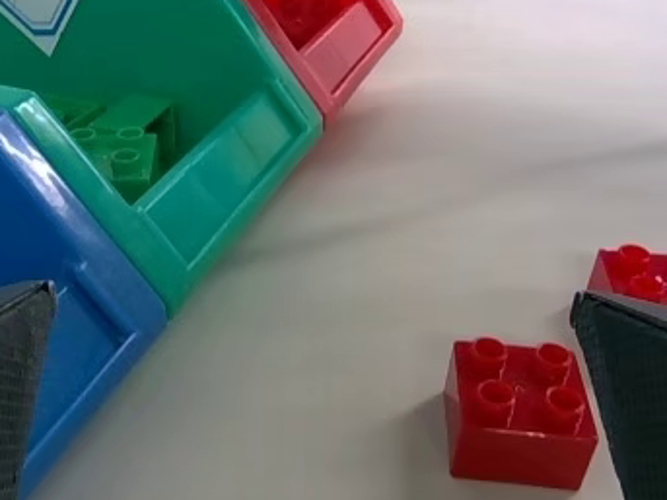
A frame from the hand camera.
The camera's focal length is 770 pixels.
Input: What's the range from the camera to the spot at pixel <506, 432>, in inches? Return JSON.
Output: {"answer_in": 7.4}
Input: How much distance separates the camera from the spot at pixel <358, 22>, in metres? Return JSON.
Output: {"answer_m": 0.360}
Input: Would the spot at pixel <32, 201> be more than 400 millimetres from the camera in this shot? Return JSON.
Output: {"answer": false}
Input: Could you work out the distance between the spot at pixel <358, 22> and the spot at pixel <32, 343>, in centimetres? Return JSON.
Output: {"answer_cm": 29.9}
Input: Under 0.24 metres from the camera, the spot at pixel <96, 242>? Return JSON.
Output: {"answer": true}
